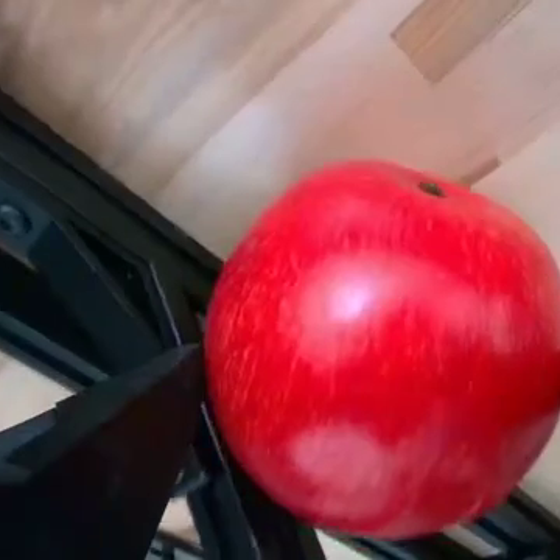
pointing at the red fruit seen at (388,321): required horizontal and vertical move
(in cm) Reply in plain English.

Translate 0.3 cm to the left and 1.8 cm up.

